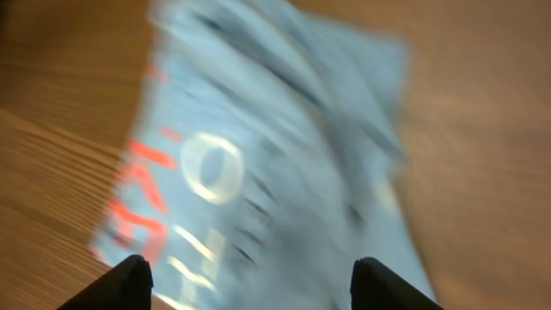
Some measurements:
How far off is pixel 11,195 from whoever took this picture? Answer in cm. Approximately 30.7 cm
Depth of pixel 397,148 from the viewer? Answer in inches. Approximately 9.7 in
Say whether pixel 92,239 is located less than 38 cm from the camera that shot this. Yes
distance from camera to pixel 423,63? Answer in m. Approximately 0.244 m
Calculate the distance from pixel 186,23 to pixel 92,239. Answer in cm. Approximately 19.5 cm
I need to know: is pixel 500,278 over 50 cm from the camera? No
